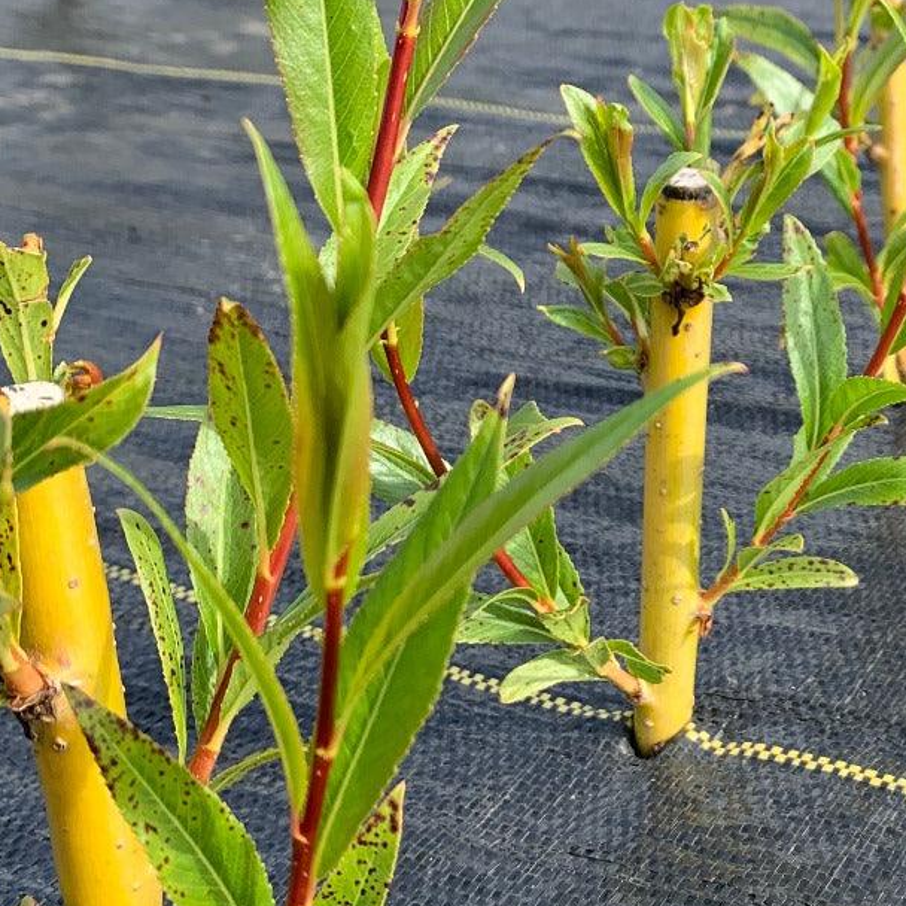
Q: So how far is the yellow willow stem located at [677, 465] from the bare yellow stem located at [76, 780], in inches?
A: They're about 7.6 inches apart.
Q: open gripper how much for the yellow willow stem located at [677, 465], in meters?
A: About 0.014 meters across.
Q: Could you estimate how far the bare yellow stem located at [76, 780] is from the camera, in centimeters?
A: Around 46.7 centimeters.
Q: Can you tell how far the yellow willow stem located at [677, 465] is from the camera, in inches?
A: About 24.7 inches from the camera.
